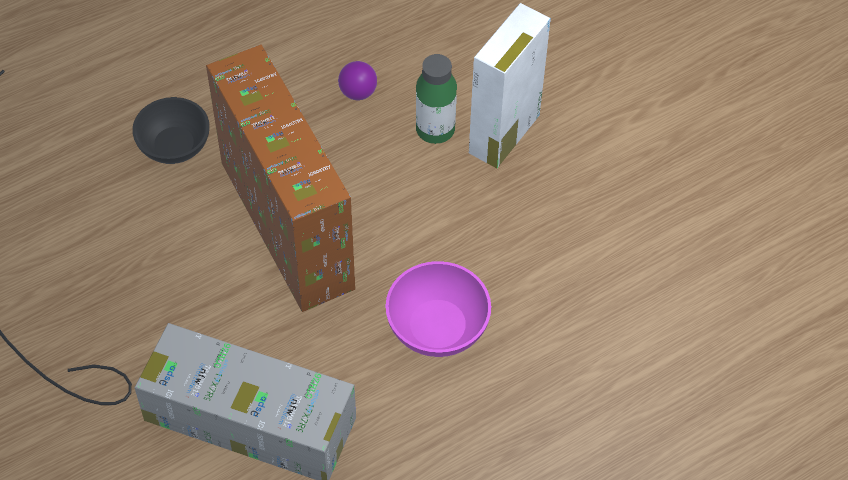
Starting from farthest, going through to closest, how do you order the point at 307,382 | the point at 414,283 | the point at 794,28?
the point at 794,28, the point at 414,283, the point at 307,382

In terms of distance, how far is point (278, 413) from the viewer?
1.499 metres

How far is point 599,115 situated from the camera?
1774 millimetres

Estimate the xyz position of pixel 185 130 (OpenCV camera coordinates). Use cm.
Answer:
(-25.4, -11.7, 175.3)

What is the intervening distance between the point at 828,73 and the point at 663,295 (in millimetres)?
350

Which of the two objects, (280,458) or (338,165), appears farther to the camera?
(338,165)

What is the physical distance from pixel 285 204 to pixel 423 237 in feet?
0.727

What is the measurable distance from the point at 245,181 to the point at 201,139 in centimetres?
11.9

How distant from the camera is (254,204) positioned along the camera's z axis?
1647mm

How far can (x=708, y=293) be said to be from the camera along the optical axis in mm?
1654

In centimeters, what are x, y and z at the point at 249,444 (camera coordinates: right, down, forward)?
(-16.2, 19.0, 152.6)

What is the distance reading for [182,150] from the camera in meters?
1.738

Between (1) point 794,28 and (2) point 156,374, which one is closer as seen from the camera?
(2) point 156,374

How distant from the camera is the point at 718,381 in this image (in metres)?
1.600

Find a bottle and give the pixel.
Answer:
[436, 100]

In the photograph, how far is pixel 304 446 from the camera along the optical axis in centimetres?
148.5

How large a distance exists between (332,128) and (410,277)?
22.3 centimetres

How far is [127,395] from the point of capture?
1.582 m
